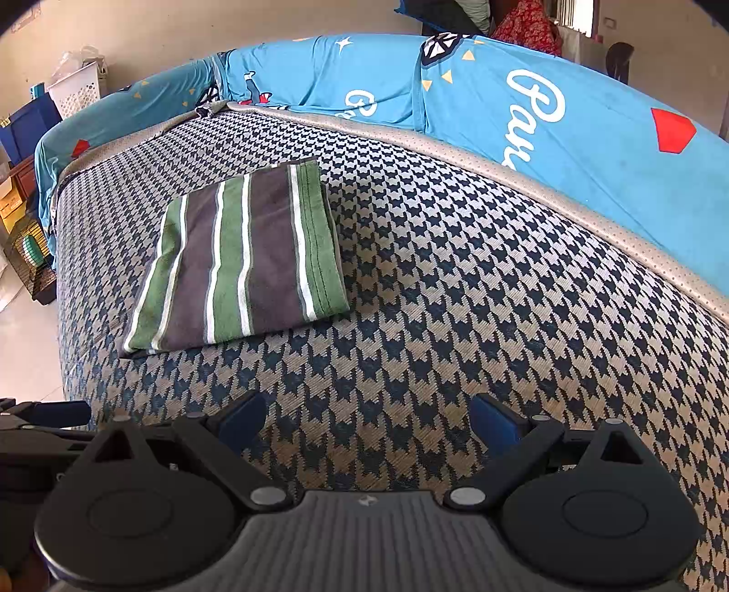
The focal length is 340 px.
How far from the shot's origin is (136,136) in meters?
0.641

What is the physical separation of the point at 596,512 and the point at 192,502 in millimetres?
72

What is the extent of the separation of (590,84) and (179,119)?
0.906 metres

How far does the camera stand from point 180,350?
23.8 cm

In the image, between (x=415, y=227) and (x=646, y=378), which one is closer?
(x=646, y=378)

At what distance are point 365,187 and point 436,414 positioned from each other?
0.273 m

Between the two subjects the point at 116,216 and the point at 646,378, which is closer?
the point at 646,378

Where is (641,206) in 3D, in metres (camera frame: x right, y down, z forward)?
(0.312, -0.124, 0.277)

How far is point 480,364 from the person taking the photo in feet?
0.721

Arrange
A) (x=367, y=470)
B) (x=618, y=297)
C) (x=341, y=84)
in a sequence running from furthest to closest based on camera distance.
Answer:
(x=341, y=84) → (x=618, y=297) → (x=367, y=470)

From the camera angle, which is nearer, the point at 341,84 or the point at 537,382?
the point at 537,382

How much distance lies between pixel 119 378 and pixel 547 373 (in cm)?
32.3

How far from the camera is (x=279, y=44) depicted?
57.6 centimetres

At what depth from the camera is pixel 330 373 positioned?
0.731ft

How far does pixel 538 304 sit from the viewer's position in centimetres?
24.6

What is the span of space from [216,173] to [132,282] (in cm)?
24.2

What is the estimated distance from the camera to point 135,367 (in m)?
0.225

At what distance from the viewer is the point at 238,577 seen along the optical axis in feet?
0.113

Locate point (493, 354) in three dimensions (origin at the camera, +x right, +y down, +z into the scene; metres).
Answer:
(0.088, 0.027, 0.224)

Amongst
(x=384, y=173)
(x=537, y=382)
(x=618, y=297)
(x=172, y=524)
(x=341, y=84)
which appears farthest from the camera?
(x=341, y=84)

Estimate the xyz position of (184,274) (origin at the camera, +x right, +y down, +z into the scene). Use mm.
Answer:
(-164, -37, 273)

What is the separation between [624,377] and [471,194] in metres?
0.249

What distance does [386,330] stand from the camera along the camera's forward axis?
244 millimetres
